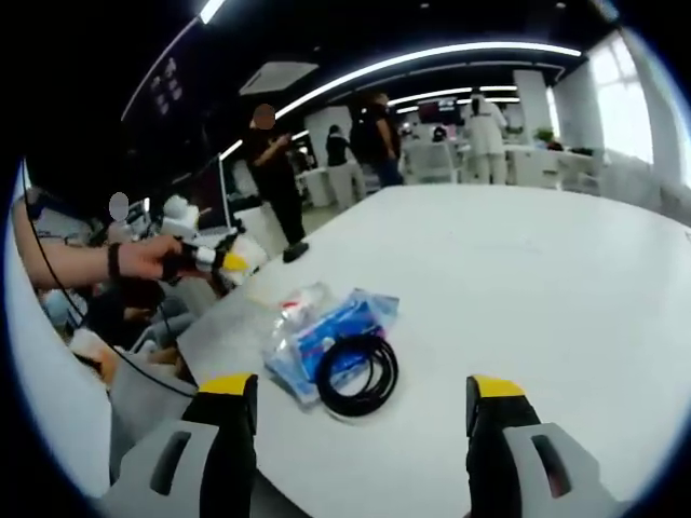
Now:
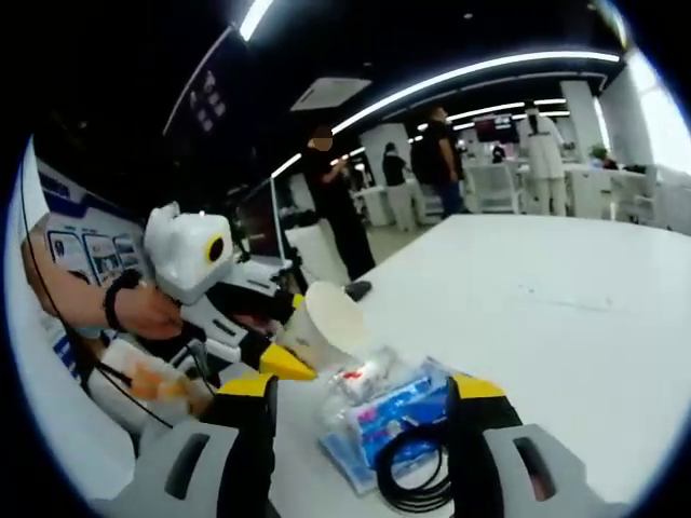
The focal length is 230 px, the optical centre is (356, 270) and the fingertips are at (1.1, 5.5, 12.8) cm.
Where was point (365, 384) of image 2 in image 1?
[302, 311]
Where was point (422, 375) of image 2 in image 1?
[350, 300]
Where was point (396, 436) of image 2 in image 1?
[329, 349]
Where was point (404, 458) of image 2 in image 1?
[340, 369]
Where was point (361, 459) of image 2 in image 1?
[303, 375]
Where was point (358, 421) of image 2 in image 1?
[298, 343]
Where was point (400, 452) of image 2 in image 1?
[335, 364]
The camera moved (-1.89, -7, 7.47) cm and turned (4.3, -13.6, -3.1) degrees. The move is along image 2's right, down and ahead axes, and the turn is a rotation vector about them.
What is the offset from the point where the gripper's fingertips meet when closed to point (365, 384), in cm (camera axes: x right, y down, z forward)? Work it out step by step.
Match in image 1: (302, 311)
Lens distortion: too large to triangulate
Estimated depth ≈ 30.2 cm
Right of the camera ≈ 1.3 cm
Down from the camera ≈ 16.5 cm
From the fingertips = (right, down, depth) - fingertips = (1.3, 16.5, 30.2) - (1.1, 5.5, 12.8) = (0.2, 11.0, 17.4) cm
Between the fingers? no
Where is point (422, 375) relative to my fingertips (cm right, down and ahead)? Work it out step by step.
Match in image 1: (350, 300)
Lens distortion: too large to triangulate
Estimated depth ≈ 30.4 cm
Right of the camera ≈ 9.7 cm
Down from the camera ≈ 15.4 cm
From the fingertips = (right, down, depth) - fingertips = (9.7, 15.4, 30.4) - (1.1, 5.5, 12.8) = (8.6, 9.9, 17.6) cm
Between the fingers? no
